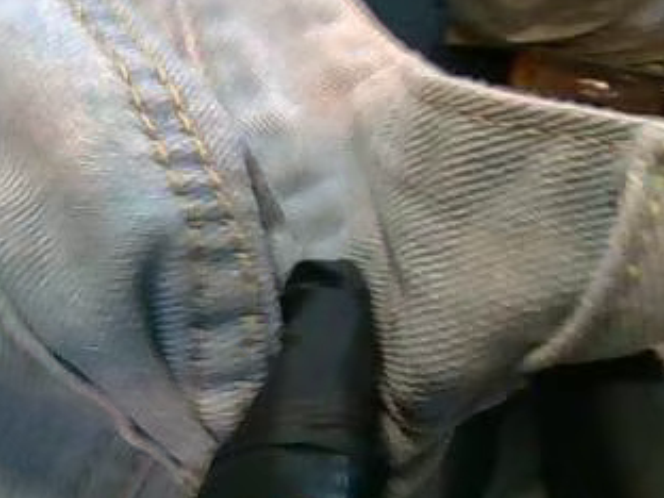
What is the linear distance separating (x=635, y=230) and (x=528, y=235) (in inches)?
0.41

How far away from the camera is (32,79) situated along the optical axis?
0.313ft

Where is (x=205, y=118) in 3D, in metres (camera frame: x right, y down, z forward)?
(-0.015, -0.015, 0.100)

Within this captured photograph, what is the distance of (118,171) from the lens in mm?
93

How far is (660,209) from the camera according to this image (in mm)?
68

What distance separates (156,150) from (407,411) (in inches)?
1.55

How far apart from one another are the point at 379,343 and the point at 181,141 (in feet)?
0.107

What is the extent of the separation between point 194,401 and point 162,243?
0.019 meters

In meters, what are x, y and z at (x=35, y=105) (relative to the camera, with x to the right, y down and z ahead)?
(-0.032, -0.015, 0.094)

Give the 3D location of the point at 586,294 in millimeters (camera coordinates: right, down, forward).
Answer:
(22, 4, 74)

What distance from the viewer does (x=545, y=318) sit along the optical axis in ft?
0.256

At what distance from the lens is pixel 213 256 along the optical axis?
0.096 meters

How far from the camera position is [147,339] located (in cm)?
9.6

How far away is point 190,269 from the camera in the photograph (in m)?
0.096

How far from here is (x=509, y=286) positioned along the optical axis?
0.080 m

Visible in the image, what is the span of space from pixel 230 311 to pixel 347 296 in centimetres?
1.6

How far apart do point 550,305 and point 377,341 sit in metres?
0.017

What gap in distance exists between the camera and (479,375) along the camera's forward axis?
8.3 cm
